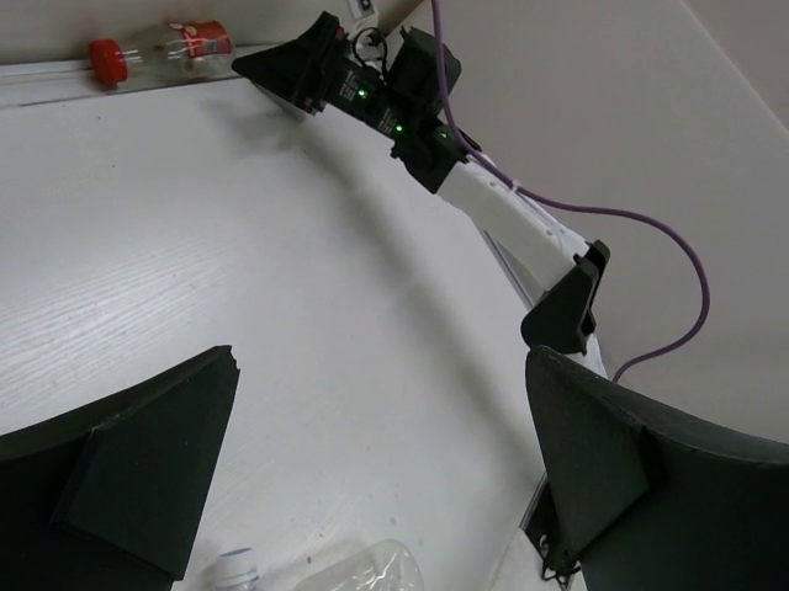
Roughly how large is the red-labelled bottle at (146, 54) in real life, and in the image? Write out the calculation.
Physical span ≈ 15.0 cm
Opposite edges: (90, 58), (233, 48)
Span in pixels = √((233 - 90)² + (58 - 48)²) = 143 px
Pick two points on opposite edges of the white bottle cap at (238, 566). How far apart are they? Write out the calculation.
Physical span ≈ 3.0 cm
Opposite edges: (216, 572), (256, 563)
Span in pixels = √((256 - 216)² + (572 - 563)²) = 41 px
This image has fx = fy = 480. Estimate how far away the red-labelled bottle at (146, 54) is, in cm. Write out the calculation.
Depth = focal length · physical span / span in pixels = 480 · 15.0 / 143 = 50.3 cm
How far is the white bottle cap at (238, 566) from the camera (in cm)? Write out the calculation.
Depth = focal length · physical span / span in pixels = 480 · 3.0 / 41 = 35.1 cm
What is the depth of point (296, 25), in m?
0.68
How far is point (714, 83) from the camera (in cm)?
66.5
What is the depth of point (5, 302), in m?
0.36
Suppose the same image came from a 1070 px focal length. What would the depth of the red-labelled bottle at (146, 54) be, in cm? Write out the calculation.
Depth = focal length · physical span / span in pixels = 1070 · 15.0 / 143 = 112.2 cm
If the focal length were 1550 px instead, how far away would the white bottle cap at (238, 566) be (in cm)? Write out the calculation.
Depth = focal length · physical span / span in pixels = 1550 · 3.0 / 41 = 113.4 cm
